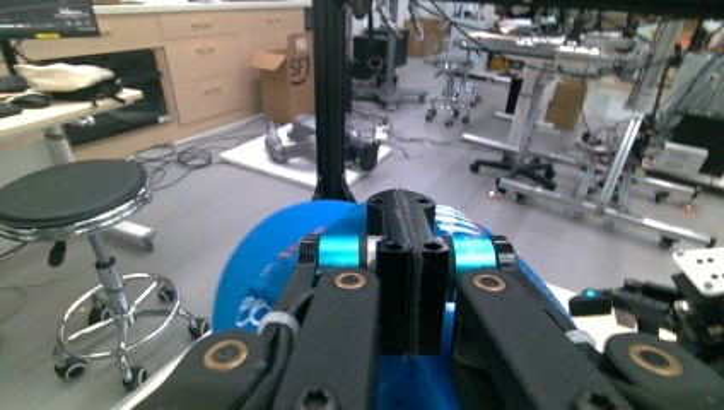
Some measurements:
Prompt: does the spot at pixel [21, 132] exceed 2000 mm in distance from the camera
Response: no

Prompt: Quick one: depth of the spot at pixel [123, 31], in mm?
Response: The depth is 2100 mm.

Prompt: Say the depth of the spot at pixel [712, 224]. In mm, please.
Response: Around 1907 mm.

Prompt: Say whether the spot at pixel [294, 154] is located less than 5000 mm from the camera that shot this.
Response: yes

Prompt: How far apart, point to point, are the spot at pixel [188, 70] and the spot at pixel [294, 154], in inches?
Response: I'd say 39.4 in.

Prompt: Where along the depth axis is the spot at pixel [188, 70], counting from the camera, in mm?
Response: Looks like 2492 mm.

